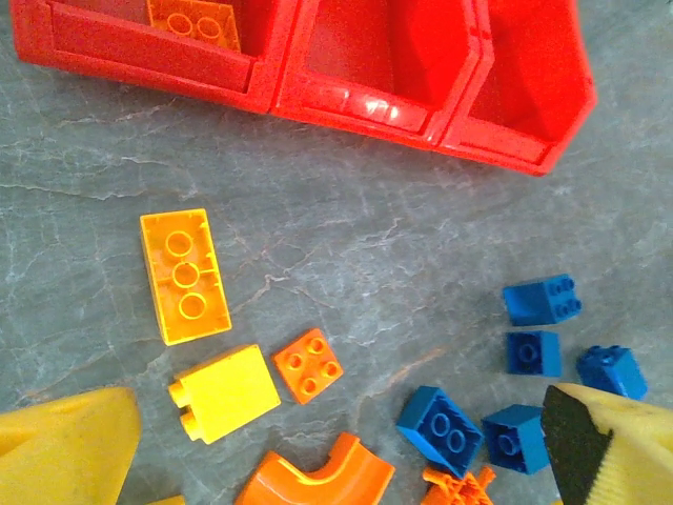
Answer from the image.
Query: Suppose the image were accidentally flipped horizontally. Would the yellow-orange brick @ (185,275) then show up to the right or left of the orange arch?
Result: right
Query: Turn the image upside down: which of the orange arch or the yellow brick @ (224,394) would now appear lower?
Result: the yellow brick
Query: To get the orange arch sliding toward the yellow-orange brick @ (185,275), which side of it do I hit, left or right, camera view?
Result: right
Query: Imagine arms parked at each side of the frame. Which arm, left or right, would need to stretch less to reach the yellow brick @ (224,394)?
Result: left
